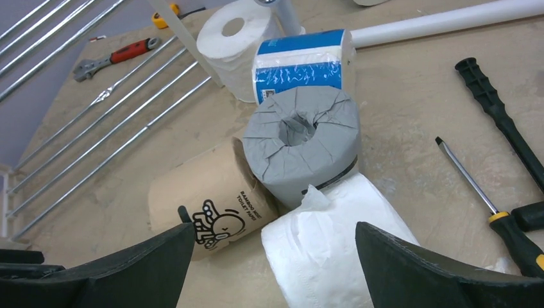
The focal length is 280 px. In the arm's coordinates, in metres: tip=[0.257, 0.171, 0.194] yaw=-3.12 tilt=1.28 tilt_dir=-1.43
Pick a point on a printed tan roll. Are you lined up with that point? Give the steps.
Printed tan roll: at (212, 185)
Where the gripper would land if lowered straight down: (309, 252)
Gap right in the picture ≈ -0.097 m
Gap up in the picture ≈ 0.074 m
Picture right, in the arm's axes = (cos(yaw), sin(yaw)) = (cos(-3.12), sin(-3.12)) = (-1.000, -0.022)
Picture up, in the arm's axes = (-sin(yaw), cos(yaw)) = (0.022, -1.000)
Move = gap right * picture right + gap up * picture up = -0.097 * (-1.000, -0.022) + 0.074 * (0.022, -1.000) = (0.099, -0.072) m
New position = tip + move = (0.257, 0.171) + (0.099, -0.072) = (0.356, 0.099) m
Distance to move = sqrt(0.099^2 + (-0.072)^2) = 0.122 m
Lined up (within 0.02 m)? 0.122 >= 0.02, so no
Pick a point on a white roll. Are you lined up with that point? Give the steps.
White roll: at (242, 25)
Where the gripper would land if lowered straight down: (309, 252)
Gap right in the picture ≈ -0.076 m
Gap up in the picture ≈ 0.314 m
Picture right, in the arm's axes = (cos(yaw), sin(yaw)) = (cos(-3.12), sin(-3.12)) = (-1.000, -0.022)
Picture up, in the arm's axes = (-sin(yaw), cos(yaw)) = (0.022, -1.000)
Move = gap right * picture right + gap up * picture up = -0.076 * (-1.000, -0.022) + 0.314 * (0.022, -1.000) = (0.083, -0.312) m
New position = tip + move = (0.257, 0.171) + (0.083, -0.312) = (0.340, -0.141) m
Distance to move = sqrt(0.083^2 + (-0.312)^2) = 0.323 m
Lined up (within 0.02 m)? 0.323 >= 0.02, so no
